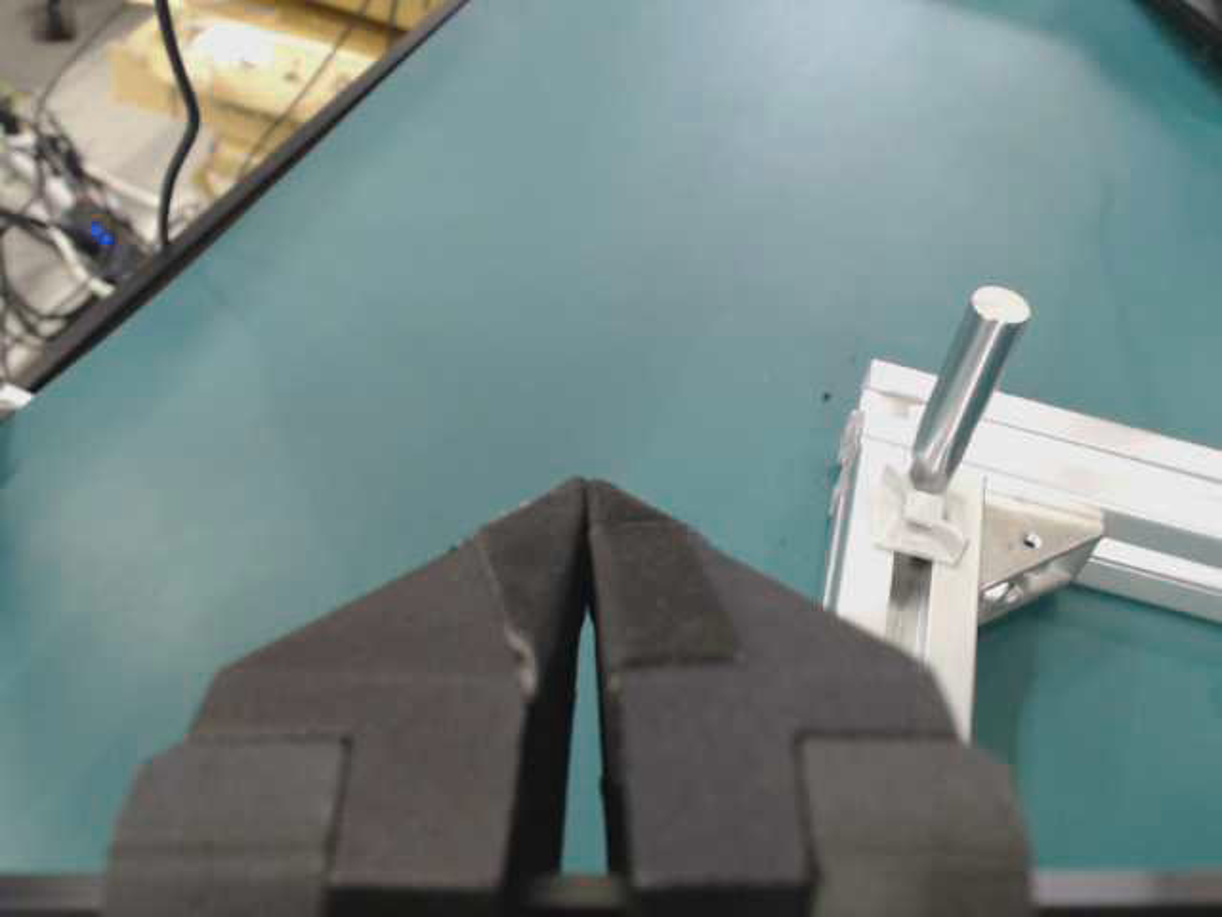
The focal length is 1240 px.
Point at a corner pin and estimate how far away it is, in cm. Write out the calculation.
Position in the image: (967, 392)
Edge pixels: (938, 378), (988, 400)
Apparent size = √((988 − 938)² + (400 − 378)²) = 55 px
Actual size ≈ 1.1 cm
Distance = focal length × actual size / apparent size = 1240 × 1.1 / 55 = 24.8 cm
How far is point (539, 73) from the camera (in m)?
0.44
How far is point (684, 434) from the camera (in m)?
0.33
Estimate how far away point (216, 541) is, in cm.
28.4
